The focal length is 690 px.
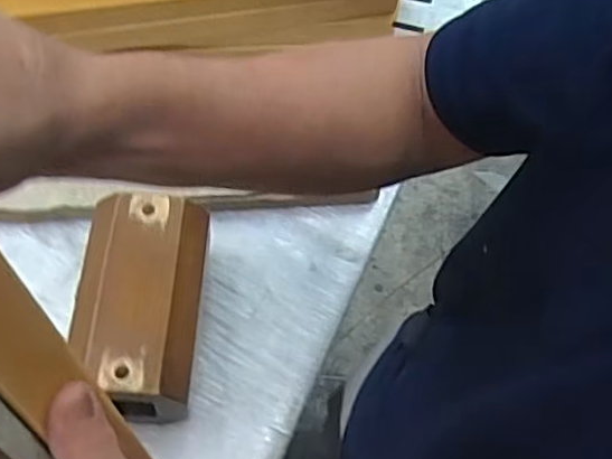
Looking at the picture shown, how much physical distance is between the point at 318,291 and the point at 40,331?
17.41 inches

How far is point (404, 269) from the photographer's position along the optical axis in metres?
1.557

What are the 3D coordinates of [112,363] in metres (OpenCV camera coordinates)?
(-0.145, 0.100, 0.510)

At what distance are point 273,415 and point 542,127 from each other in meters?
0.393

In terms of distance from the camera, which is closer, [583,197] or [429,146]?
[583,197]

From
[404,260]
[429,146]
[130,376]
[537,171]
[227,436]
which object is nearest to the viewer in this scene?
[537,171]

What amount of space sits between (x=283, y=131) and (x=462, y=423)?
0.164 metres

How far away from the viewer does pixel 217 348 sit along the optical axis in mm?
628

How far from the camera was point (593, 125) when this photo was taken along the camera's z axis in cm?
27.9

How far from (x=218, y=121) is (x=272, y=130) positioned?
3.0cm

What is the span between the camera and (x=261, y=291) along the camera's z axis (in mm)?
659

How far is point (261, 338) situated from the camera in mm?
640

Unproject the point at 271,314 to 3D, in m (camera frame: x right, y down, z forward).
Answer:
(-0.033, 0.080, 0.651)

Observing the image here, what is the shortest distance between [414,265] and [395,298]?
0.311ft

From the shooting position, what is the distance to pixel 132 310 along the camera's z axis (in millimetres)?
536

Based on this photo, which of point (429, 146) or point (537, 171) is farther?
point (429, 146)

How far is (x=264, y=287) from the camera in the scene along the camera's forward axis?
66.2cm

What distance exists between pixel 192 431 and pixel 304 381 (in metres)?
0.109

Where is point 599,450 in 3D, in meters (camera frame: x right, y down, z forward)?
(0.103, 0.078, 0.245)

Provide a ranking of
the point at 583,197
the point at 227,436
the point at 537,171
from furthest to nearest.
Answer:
the point at 227,436 > the point at 537,171 > the point at 583,197

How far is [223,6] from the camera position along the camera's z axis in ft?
2.268

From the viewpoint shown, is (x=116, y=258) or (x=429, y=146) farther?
(x=116, y=258)

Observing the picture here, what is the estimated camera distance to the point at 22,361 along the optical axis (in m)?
0.229
